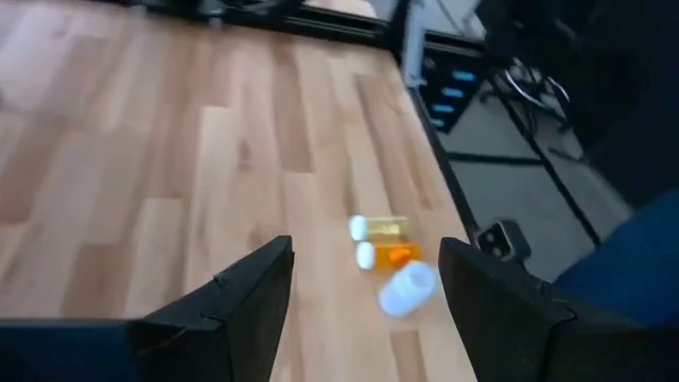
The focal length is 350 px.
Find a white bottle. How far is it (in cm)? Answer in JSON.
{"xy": [408, 288], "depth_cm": 30.0}
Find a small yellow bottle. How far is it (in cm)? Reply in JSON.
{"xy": [378, 255], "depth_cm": 36.9}
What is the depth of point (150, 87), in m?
0.434
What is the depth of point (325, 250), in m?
0.362
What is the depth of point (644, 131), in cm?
198.1
